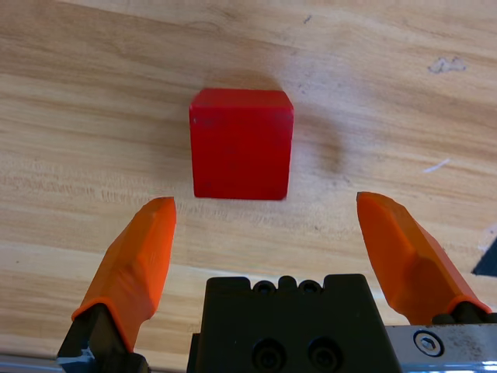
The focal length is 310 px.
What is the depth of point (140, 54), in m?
0.143
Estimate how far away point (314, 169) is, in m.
0.169
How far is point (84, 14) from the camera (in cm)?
13.5
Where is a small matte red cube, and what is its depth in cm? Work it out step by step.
Position in the image: (241, 127)
Edges: (191, 142), (291, 146)
Size in pixels = sqrt((291 - 191)^2 + (146 - 142)^2) = 100 px
Physical size: about 3.9 cm
Distance = focal length * physical size / size in pixels = 310 * 3.9 / 100 = 12.1 cm
